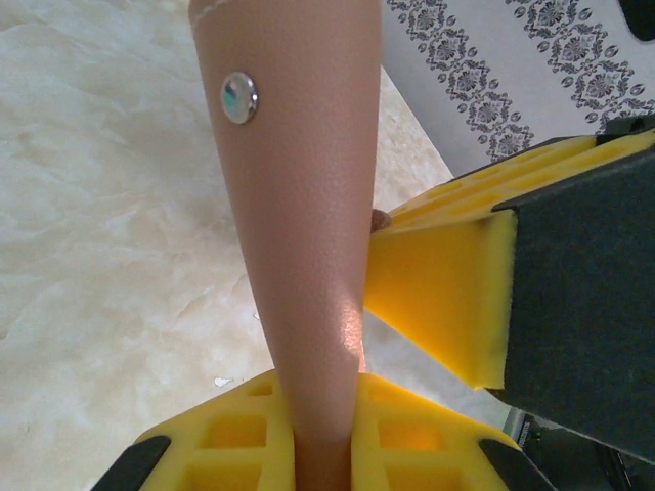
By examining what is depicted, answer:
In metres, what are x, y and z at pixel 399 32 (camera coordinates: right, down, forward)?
(0.131, -0.359, 0.662)

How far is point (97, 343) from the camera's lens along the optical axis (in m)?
0.196

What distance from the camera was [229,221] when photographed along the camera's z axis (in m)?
0.284

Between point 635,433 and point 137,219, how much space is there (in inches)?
9.49

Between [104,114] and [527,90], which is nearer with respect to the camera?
[104,114]

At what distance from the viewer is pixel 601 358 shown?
6.5cm

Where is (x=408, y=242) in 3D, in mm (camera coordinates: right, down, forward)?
(17, -1, 79)

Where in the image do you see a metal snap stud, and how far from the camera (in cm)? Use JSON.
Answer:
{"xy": [241, 97], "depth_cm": 5.2}

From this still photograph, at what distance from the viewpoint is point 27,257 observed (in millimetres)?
192

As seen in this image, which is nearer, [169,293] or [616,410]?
[616,410]

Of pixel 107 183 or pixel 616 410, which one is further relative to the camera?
pixel 107 183

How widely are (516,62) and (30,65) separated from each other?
0.594m

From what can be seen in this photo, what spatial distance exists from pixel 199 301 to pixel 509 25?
1.943 ft

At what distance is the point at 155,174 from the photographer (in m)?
0.261

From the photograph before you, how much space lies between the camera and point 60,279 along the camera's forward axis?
0.648 ft

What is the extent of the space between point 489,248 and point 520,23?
64.4 cm

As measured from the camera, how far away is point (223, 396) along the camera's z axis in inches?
3.13

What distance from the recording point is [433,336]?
0.078 meters
